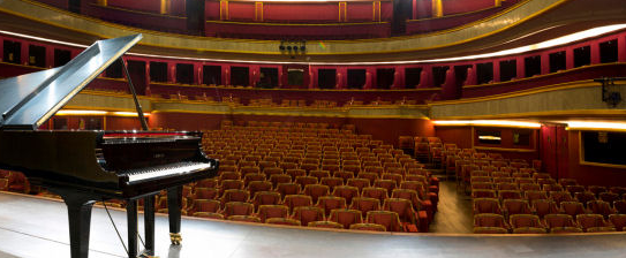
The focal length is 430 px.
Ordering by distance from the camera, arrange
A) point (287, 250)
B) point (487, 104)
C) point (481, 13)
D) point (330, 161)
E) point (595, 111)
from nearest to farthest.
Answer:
point (287, 250), point (595, 111), point (330, 161), point (487, 104), point (481, 13)

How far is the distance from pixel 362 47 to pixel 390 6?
3.05 metres

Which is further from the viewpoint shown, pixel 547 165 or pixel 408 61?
pixel 408 61

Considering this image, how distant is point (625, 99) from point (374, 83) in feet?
34.8

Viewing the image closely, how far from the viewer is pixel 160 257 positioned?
8.36ft

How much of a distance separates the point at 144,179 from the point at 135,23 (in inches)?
593

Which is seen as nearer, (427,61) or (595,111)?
(595,111)

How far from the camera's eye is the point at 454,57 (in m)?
14.6

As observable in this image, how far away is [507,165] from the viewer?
9.02 meters

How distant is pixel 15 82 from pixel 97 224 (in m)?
1.37

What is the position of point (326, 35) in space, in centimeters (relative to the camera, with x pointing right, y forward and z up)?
(51, 1696, 372)

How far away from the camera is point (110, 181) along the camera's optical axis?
1998mm

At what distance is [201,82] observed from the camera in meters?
16.0

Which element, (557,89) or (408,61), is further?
(408,61)

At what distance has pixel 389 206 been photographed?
5.18m

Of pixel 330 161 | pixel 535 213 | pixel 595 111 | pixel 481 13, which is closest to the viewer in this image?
pixel 535 213

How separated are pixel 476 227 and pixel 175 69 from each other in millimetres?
13563

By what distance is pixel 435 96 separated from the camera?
14.2 metres

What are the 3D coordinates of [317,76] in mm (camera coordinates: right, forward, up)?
(147, 16935, 2075)

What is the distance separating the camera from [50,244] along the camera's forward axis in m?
2.69

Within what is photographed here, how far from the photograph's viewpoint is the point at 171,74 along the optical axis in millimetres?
15646

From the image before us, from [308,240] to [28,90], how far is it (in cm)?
228

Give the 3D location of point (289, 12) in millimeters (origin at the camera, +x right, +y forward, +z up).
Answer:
(-978, 17528, 4830)
